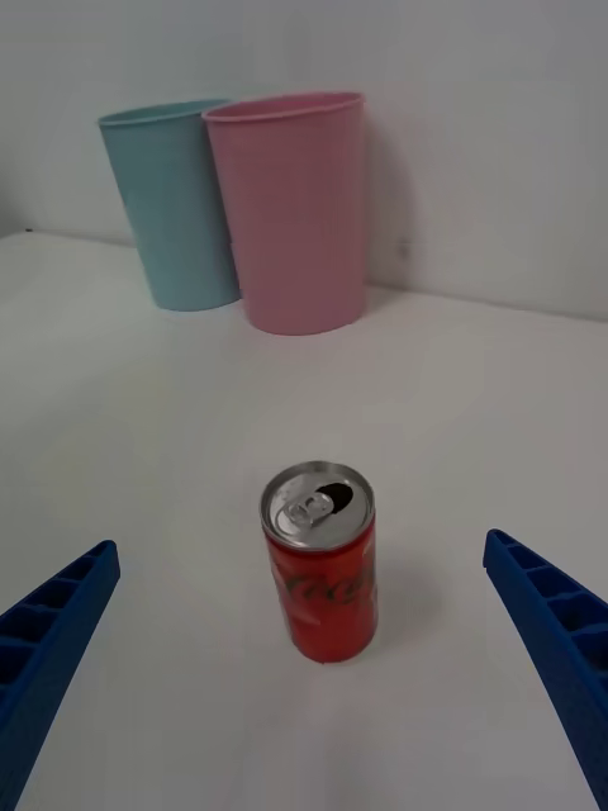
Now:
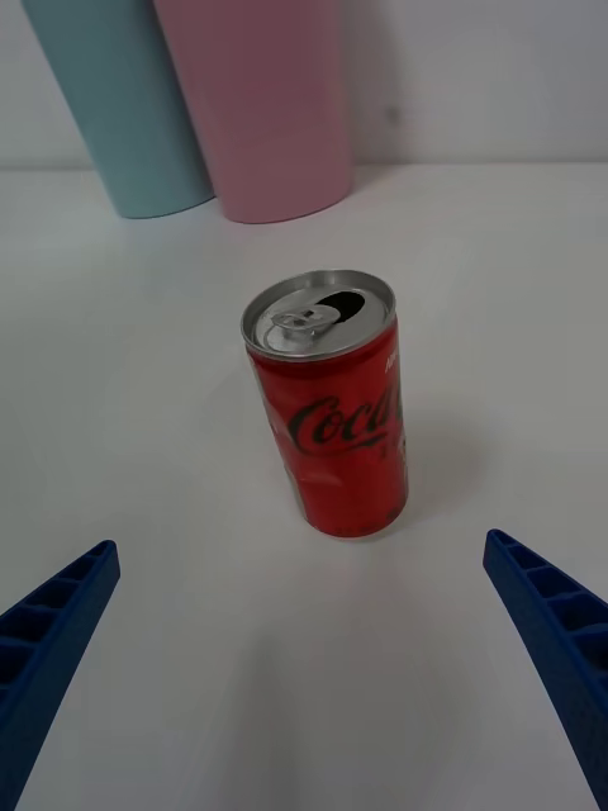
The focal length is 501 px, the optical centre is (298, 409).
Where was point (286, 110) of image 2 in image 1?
[313, 251]
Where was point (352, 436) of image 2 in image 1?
[333, 597]
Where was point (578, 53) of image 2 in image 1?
[562, 233]
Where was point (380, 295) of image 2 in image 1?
[365, 490]
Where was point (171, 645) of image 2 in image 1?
[173, 740]
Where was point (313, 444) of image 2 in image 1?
[303, 598]
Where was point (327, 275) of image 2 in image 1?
[327, 465]
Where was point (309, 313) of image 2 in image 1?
[311, 500]
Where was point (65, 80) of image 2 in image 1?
[127, 195]
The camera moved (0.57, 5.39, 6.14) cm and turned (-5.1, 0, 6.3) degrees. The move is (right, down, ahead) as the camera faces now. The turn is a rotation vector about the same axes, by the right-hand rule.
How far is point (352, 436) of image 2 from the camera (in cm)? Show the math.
Same point in image 1: (333, 597)
Lens distortion: small
Corrected for the turn = (333, 597) rotated by (5.1, 0, -6.3) degrees = (349, 543)
Parallax in y = 543 − 436 = 107 px
Pixels from centre = 543 − 409 = 134 px
Depth = (focal length × move down − pixels from centre × move ahead) / parallax = (501 × 5.39 − 134 × 6.14) / 107 = (2700.39 − 822.76) / 107 = 1877.63 / 107 = 17.5 cm
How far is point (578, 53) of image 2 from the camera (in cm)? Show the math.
Same point in image 1: (562, 233)
Lens distortion: small
Corrected for the turn = (562, 233) rotated by (5.1, 0, -6.3) degrees = (548, 152)
Parallax in y = 152 − 53 = 99 px
Pixels from centre = 152 − 409 = -257 px
Depth = (focal length × move down − pixels from centre × move ahead) / parallax = (501 × 5.39 − (-257) × 6.14) / 99 = (2700.39 − (-1577.98)) / 99 = 4278.37 / 99 = 43.2 cm
